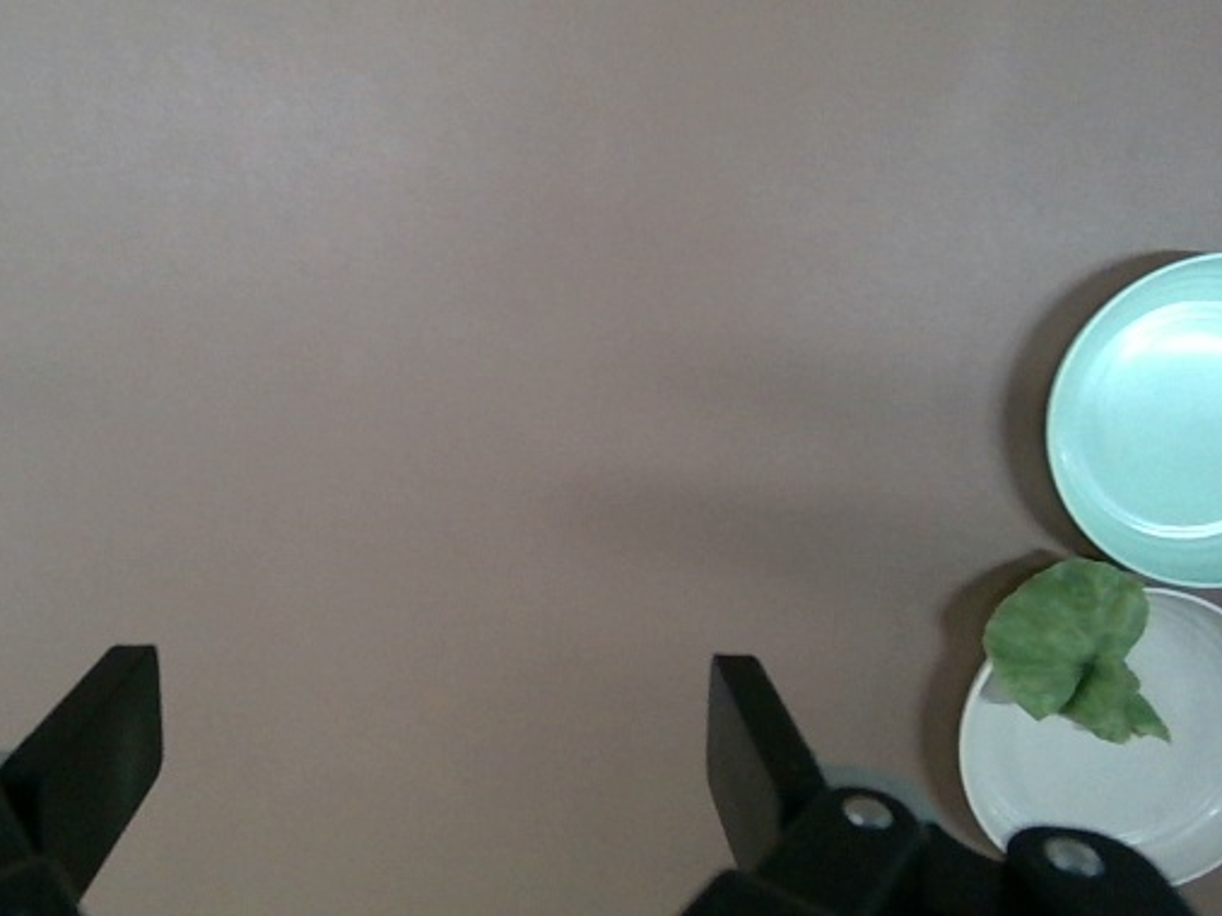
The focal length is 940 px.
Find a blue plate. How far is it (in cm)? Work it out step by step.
Location: (1153, 398)
Edges: (1152, 273), (1152, 577)
Size in pixels = 577 − 273 = 304 px
Physical size ≈ 18.0 cm
Distance from the camera = focal length × physical size ÷ size in pixels = 940 × 18.0 ÷ 304 = 55.7 cm
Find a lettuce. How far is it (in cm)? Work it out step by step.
Location: (1061, 632)
Edges: (1056, 564), (1082, 726)
Size in pixels = √((1082 − 1056)² + (726 − 564)²) = 164 px
Physical size ≈ 10.2 cm
Distance from the camera = focal length × physical size ÷ size in pixels = 940 × 10.2 ÷ 164 = 58.5 cm
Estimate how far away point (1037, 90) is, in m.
0.545
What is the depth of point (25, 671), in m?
0.604
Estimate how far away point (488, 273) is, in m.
0.566
